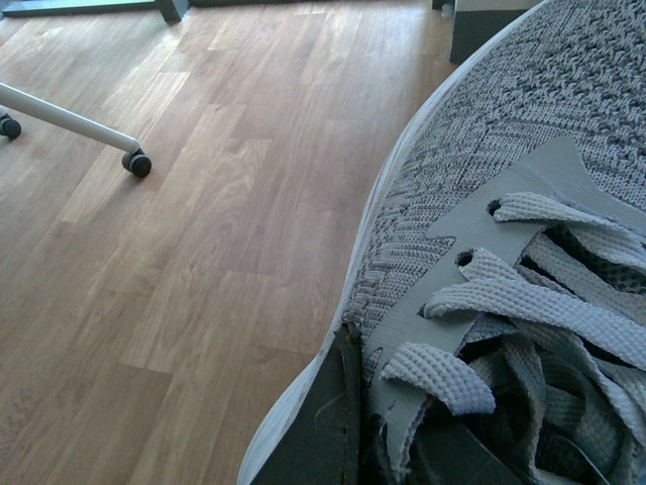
**Question:** Say the depth of the spot at x=200, y=392. Measure in cm.
**Answer:** 56.3 cm

**Question:** Find the depth of the spot at x=566, y=17. Measure in cm.
**Answer:** 11.8 cm

**Question:** Please determine whether the spot at x=285, y=283 is closer to the camera than the raised grey knit sneaker at pixel x=486, y=201. (yes/no)
**Answer:** no

**Question:** Report the point-to-point distance between the spot at x=285, y=283 and the raised grey knit sneaker at pixel x=486, y=201. Measure in cm.
**Answer:** 55.2 cm

